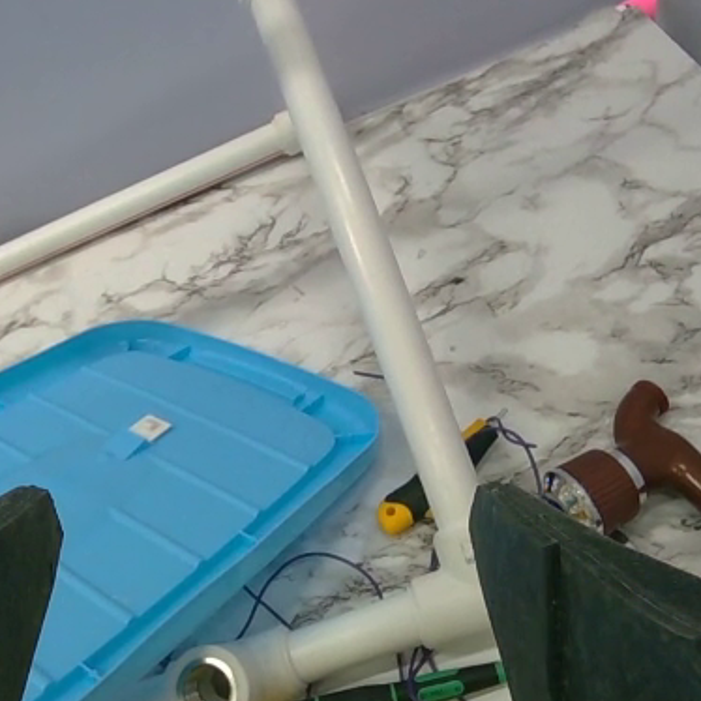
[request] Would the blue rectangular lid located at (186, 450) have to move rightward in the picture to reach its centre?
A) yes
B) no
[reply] A) yes
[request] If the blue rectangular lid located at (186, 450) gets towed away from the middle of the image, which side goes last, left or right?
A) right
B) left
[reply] A) right
